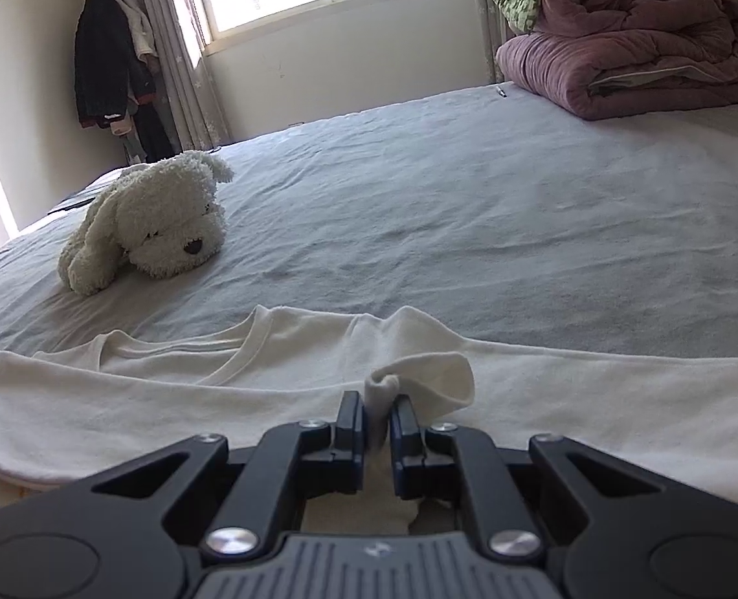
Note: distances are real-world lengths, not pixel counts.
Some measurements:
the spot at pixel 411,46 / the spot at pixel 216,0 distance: 1.1 metres
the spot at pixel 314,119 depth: 2.3 metres
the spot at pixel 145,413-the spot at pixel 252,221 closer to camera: the spot at pixel 145,413
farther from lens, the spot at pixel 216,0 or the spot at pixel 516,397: the spot at pixel 216,0
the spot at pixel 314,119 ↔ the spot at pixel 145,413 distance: 2.3 metres
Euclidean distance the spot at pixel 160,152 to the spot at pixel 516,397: 2.6 metres
